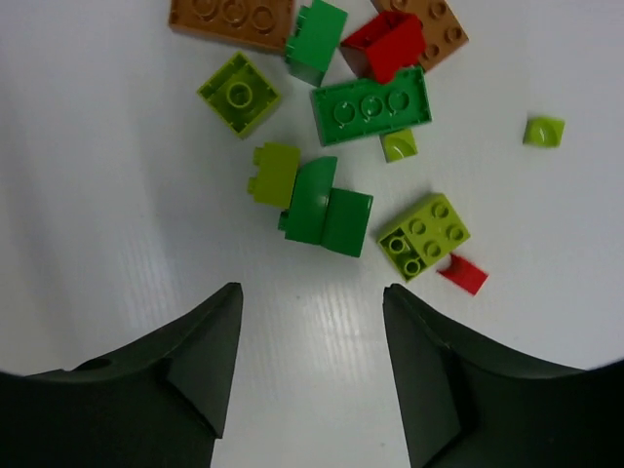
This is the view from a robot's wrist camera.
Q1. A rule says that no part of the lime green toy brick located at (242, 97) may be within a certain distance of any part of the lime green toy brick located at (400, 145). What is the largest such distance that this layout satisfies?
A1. 2.4 inches

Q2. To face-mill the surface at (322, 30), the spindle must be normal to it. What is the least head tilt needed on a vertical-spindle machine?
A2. 0°

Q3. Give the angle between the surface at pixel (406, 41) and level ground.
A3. 28°

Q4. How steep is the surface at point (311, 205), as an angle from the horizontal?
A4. 4°

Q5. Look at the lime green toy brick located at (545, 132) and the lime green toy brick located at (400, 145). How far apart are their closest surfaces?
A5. 2.8 inches

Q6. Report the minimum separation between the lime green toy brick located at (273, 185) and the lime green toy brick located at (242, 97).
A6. 0.4 inches

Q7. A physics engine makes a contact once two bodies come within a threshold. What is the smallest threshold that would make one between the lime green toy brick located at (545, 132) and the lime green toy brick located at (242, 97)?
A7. 5.9 inches

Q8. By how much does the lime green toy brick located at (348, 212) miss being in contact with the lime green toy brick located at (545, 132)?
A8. 4.5 inches

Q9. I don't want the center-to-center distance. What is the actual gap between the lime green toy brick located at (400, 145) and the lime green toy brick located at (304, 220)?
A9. 1.4 inches

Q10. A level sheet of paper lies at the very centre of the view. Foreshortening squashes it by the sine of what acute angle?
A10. 82°

